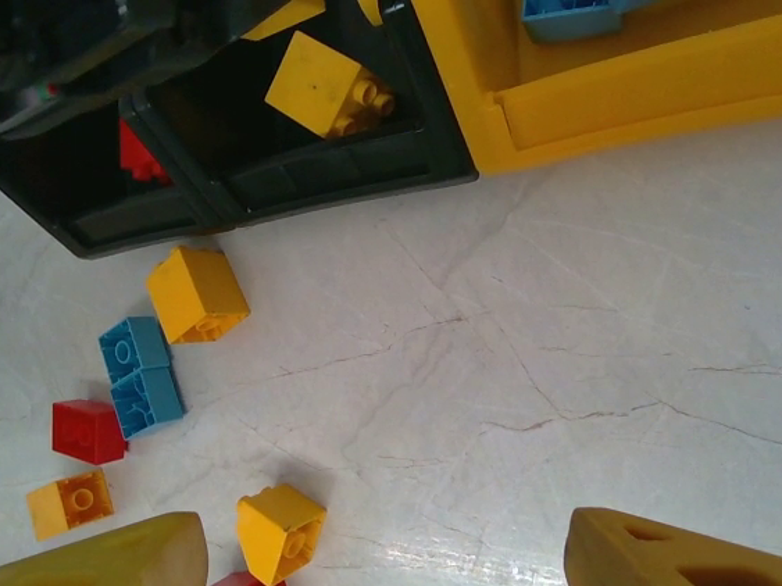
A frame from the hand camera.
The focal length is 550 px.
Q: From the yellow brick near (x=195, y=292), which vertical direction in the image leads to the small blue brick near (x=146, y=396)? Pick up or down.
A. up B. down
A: B. down
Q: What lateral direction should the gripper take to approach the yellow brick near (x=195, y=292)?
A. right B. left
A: B. left
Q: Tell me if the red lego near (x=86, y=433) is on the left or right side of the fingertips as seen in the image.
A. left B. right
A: A. left
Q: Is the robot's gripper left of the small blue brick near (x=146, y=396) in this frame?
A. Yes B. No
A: B. No
